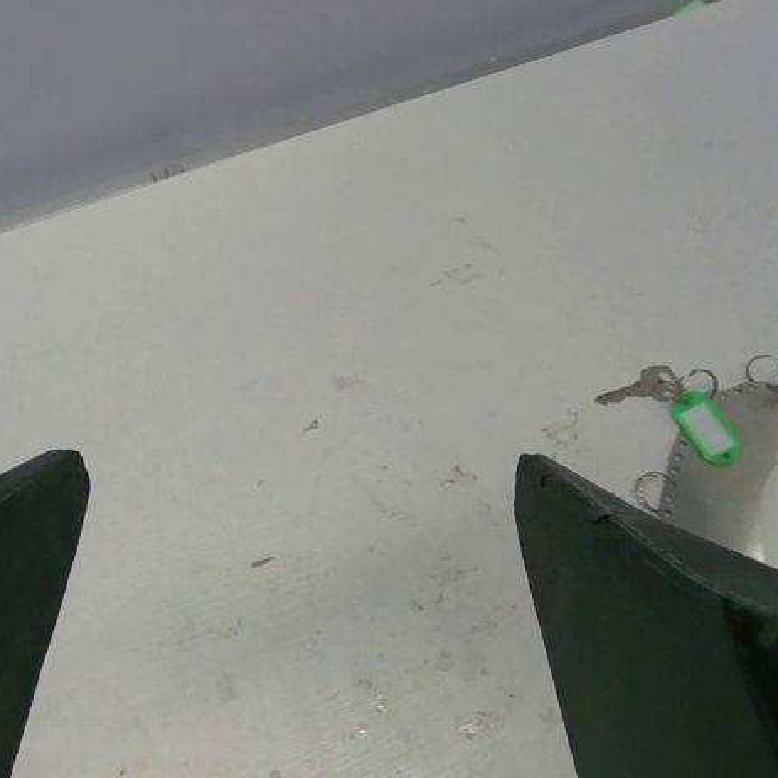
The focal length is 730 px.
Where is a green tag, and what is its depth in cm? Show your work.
Pixel: (706, 428)
Edges: (680, 394), (731, 461)
Span in pixels = sqrt((731 - 680)**2 + (461 - 394)**2) = 84 px
True span ~ 4.8 cm
Distance = focal length * true span / span in pixels = 730 * 4.8 / 84 = 41.7 cm
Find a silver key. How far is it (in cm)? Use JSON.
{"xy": [655, 386], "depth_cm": 44.9}
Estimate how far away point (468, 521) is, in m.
0.412
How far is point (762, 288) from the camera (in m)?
0.484
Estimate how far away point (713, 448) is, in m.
0.417
